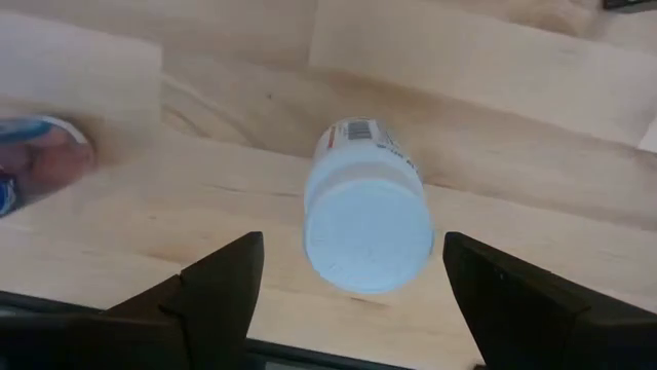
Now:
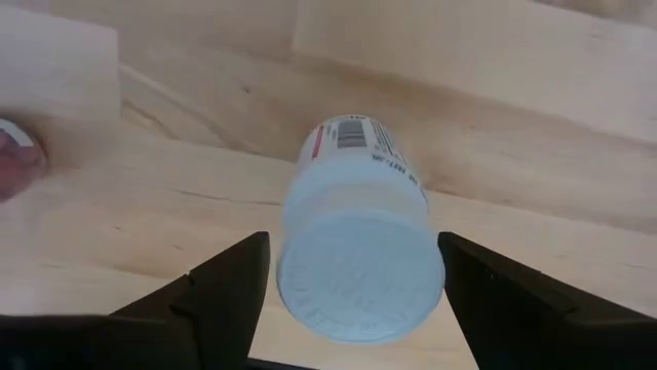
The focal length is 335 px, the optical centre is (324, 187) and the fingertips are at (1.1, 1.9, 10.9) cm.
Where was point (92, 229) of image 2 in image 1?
[130, 218]
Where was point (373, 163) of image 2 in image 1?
[377, 151]
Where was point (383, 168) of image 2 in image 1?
[386, 154]
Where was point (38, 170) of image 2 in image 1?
[88, 164]
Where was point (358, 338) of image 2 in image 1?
[364, 287]
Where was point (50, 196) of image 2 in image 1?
[97, 187]
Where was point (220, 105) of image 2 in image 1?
[246, 109]
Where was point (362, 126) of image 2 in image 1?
[368, 125]
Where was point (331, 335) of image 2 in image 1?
[343, 286]
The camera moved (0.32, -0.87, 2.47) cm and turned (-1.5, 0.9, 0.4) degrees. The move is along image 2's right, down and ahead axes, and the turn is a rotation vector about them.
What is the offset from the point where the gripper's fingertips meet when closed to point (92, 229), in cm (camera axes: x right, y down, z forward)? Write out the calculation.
In image 1: (130, 218)
Lens distortion: small
Without the rotation = (130, 218) rotated by (1.5, -0.9, -0.4) degrees = (124, 211)
Disparity in x = 124 - 92 = 32 px
Pixels from centre = 124 - 324 = -200 px
Depth = (focal length * move right - pixels from centre * move ahead) / disparity = (335 * 0.32 - (-200) * 2.47) / 32 = (107.2 - (-494)) / 32 = 601.2 / 32 = 18.8 cm
Right of the camera ≈ -13.2 cm
Down from the camera ≈ 2.4 cm
From the fingertips = (right, down, depth) - fingertips = (-13.2, 2.4, 18.8) - (1.1, 1.9, 10.9) = (-14.3, 0.5, 7.9) cm
Between the fingers? no
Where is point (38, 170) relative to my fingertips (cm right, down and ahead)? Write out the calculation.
In image 1: (88, 164)
Lens distortion: small
Without the rotation = (88, 164) rotated by (1.5, -0.9, -0.4) degrees = (79, 157)
Disparity in x = 79 - 38 = 41 px
Pixels from centre = 79 - 324 = -245 px
Depth = (focal length * move right - pixels from centre * move ahead) / disparity = (335 * 0.32 - (-245) * 2.47) / 41 = (107.2 - (-605.15)) / 41 = 712.35 / 41 = 17.4 cm
Right of the camera ≈ -15.1 cm
Down from the camera ≈ -0.9 cm
From the fingertips = (right, down, depth) - fingertips = (-15.1, -0.9, 17.4) - (1.1, 1.9, 10.9) = (-16.2, -2.8, 6.5) cm
Between the fingers? no
